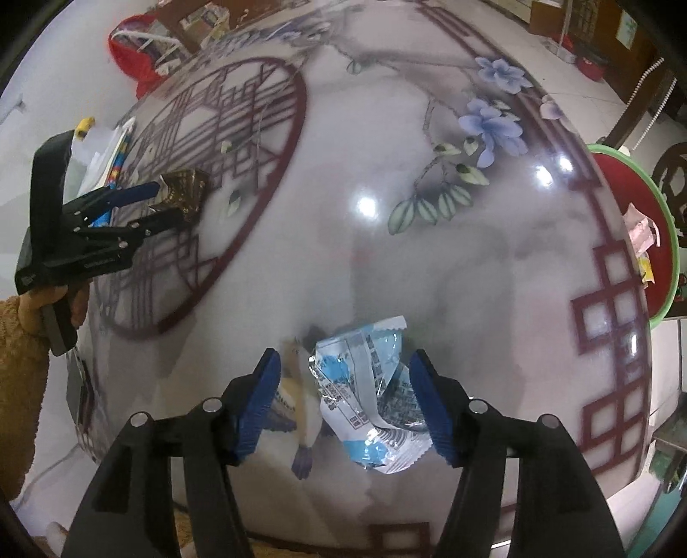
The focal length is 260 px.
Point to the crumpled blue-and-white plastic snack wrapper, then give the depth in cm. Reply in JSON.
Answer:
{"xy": [369, 391], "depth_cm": 11.7}

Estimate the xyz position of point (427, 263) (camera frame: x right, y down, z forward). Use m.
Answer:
(0.049, -0.016, 0.151)

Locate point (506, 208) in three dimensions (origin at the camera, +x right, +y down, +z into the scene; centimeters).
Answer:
(10.5, -5.2, 14.1)

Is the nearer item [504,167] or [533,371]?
[533,371]

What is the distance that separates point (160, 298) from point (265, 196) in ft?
0.478

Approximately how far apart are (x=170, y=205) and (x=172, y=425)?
0.211 metres

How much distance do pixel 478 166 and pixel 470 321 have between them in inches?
4.14

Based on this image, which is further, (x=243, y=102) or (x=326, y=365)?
(x=243, y=102)

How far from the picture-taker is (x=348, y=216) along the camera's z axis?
17.1 cm

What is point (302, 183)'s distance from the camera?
0.186 meters

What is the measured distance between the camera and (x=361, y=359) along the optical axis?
0.396 feet

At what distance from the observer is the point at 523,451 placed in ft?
0.185

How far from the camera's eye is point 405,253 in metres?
0.156

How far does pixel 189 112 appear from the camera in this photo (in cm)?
27.4

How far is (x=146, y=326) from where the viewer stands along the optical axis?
217mm

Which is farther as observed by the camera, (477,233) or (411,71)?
(411,71)

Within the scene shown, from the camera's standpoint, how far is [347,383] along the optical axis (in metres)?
0.121

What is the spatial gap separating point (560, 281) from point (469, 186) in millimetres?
86
